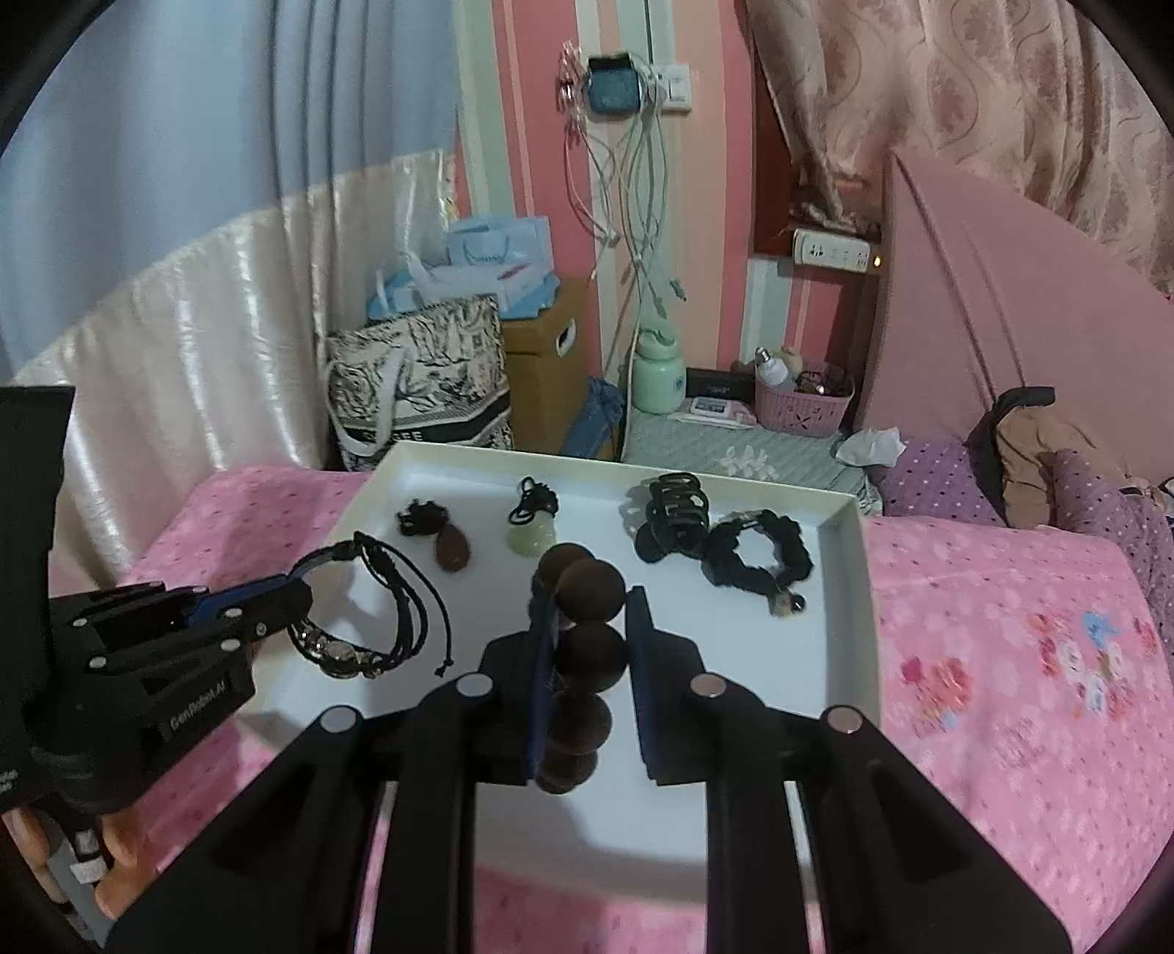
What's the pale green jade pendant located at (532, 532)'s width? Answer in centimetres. 3.0 cm
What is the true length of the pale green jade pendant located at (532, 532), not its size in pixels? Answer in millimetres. 51 mm
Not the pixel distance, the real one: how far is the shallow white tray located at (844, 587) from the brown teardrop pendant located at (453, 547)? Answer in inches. 9.6 in
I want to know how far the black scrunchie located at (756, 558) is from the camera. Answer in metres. 0.267 m
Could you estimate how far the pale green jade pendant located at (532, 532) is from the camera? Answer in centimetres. 28.4 cm
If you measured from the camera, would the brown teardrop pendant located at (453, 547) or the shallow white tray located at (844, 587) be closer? the shallow white tray
